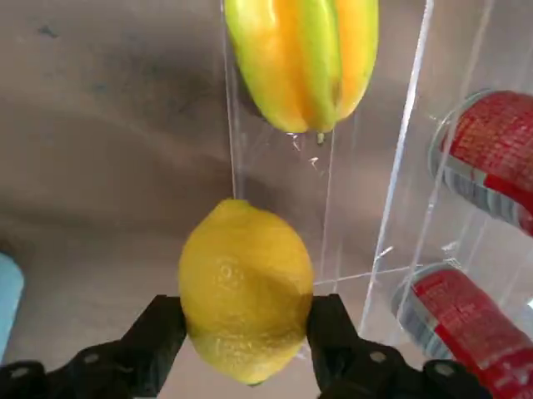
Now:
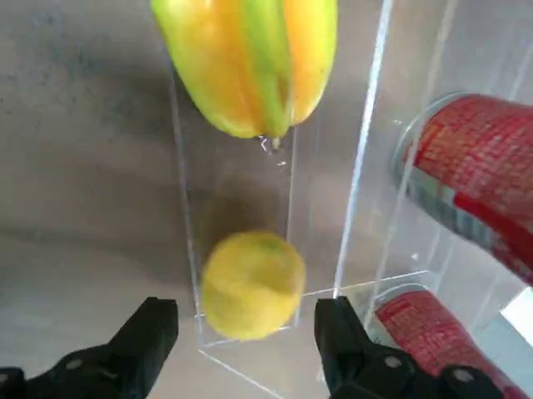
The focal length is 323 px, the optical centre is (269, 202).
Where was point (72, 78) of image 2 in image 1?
[146, 84]
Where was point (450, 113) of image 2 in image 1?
[482, 108]
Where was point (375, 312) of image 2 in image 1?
[411, 286]
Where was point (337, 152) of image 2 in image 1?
[371, 145]
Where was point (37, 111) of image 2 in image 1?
[117, 114]
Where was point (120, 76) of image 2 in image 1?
[185, 82]
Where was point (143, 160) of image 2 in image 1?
[201, 154]
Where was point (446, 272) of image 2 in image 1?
[473, 260]
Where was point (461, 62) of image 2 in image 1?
[489, 59]
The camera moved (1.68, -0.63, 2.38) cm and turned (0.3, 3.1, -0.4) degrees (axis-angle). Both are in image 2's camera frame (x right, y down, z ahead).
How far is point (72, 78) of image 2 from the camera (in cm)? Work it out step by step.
Same point in image 1: (146, 84)
Lens distortion: small
Without the rotation = (146, 84) rotated by (-0.3, -3.1, 0.4) degrees = (127, 82)
Disparity in x = 127 - 72 = 55 px
Pixels from centre = 127 - 269 = -142 px
Depth = (focal length * move right - pixels from centre * move ahead) / disparity = (323 * 1.68 - (-142) * 2.38) / 55 = (542.64 - (-337.96)) / 55 = 880.6 / 55 = 16.0 cm
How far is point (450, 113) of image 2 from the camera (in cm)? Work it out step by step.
Same point in image 1: (482, 108)
Lens distortion: small
Without the rotation = (482, 108) rotated by (-0.3, -3.1, 0.4) degrees = (458, 114)
Disparity in x = 458 - 450 = 8 px, too small to triangulate
Depth ~ 12.2 cm
